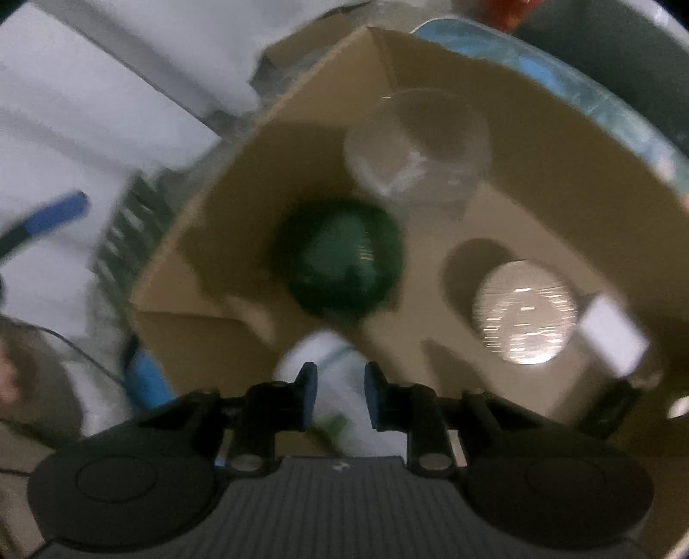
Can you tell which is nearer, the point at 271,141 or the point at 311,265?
the point at 271,141

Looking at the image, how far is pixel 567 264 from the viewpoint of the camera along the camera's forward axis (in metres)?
0.19

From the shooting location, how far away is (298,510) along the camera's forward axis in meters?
0.04

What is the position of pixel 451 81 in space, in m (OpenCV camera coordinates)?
(0.058, -0.122, 0.142)

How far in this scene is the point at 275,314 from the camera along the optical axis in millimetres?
246

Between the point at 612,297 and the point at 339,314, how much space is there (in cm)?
20.4

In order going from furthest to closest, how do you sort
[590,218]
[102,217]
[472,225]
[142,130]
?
[102,217]
[142,130]
[472,225]
[590,218]

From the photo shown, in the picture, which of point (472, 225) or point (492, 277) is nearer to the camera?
point (492, 277)

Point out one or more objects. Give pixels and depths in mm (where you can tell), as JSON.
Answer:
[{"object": "dark green round jar", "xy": [340, 262], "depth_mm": 186}, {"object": "small white block", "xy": [611, 331], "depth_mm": 143}, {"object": "gold-lidded jar", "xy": [523, 314], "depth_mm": 160}, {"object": "white bottle", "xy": [323, 357]}, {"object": "clear glass bowl", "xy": [413, 142]}]

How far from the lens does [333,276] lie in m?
0.19

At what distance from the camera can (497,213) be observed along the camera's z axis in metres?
0.21

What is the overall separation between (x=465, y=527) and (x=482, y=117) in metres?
0.18

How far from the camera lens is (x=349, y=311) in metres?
0.20

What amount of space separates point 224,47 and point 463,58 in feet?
2.97

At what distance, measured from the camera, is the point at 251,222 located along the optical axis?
18.8 centimetres

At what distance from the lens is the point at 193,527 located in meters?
0.04

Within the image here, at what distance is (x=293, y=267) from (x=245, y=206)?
0.166 ft

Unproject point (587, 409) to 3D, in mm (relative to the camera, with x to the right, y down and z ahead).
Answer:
(176, 83, 174)
